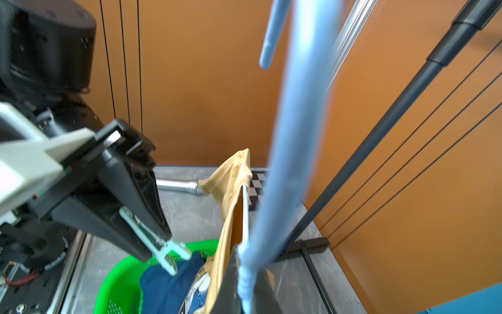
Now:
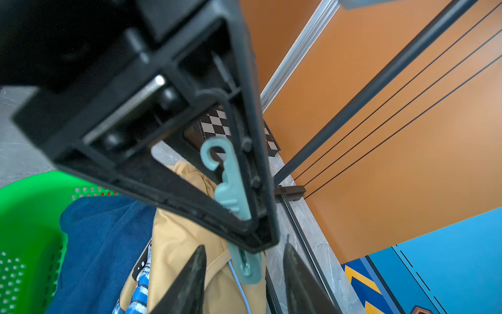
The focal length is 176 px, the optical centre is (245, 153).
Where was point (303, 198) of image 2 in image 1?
[329, 250]
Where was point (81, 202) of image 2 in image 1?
[150, 270]
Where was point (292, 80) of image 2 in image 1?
hidden
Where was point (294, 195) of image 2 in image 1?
[317, 247]
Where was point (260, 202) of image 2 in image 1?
moved
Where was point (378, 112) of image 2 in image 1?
[384, 167]
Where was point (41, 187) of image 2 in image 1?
[131, 262]
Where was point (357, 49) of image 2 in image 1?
[355, 111]
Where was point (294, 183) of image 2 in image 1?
[319, 234]
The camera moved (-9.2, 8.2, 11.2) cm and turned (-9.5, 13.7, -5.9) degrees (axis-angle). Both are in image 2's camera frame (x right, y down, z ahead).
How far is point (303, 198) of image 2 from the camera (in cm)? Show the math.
In image 1: (329, 250)
Lens distortion: small, but non-square pixels can throw off triangulation
Depth: about 61.2 cm
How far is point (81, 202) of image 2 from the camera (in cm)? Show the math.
In image 1: (150, 270)
Lens distortion: small, but non-square pixels can throw off triangulation
Depth: about 22.2 cm
